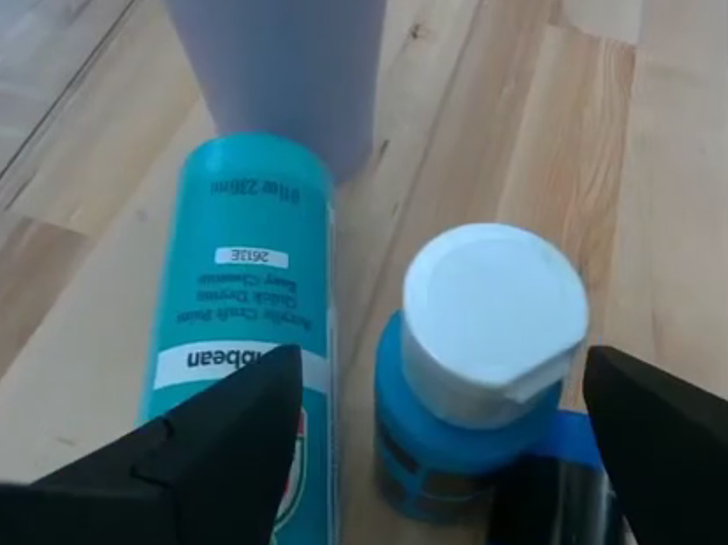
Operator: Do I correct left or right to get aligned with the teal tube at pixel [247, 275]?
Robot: Left.
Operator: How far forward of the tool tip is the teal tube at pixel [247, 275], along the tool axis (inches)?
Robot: 1.3 inches.
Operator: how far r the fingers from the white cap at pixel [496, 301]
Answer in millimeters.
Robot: 32 millimeters.
